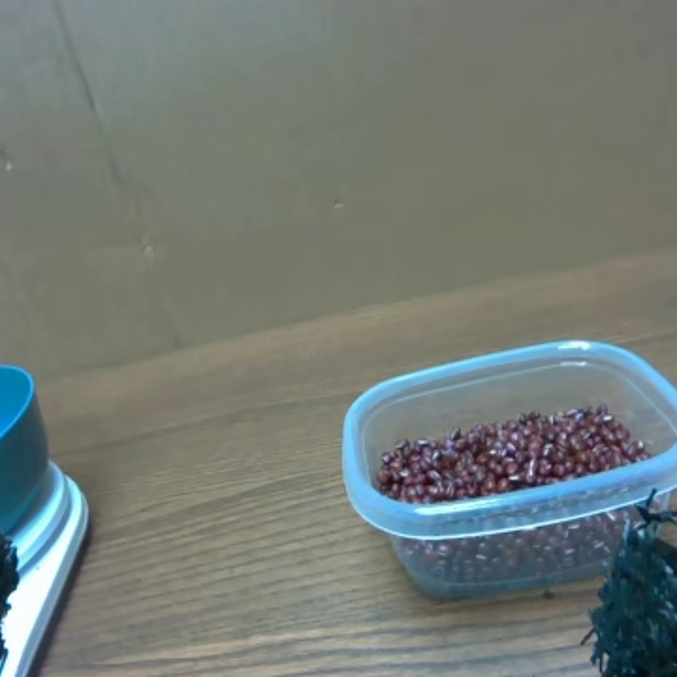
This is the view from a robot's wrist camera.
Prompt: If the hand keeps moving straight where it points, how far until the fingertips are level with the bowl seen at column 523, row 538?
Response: approximately 5.1 inches

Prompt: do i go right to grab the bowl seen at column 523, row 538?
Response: yes

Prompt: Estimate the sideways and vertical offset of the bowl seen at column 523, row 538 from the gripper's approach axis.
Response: 3.5 inches right and 4.6 inches down

